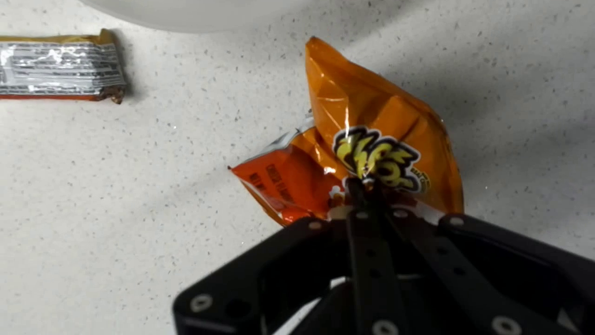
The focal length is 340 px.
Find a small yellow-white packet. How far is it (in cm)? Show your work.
Position in the image: (55, 67)
Edges: (64, 35), (64, 99)
Size in the image = 99 - 35 = 64 px
Actual size ~ 4.1 cm
Distance = focal length * actual size / size in the image = 340 * 4.1 / 64 = 21.8 cm
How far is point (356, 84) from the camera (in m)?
0.142
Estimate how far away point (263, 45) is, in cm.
23.2
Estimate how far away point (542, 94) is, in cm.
23.1
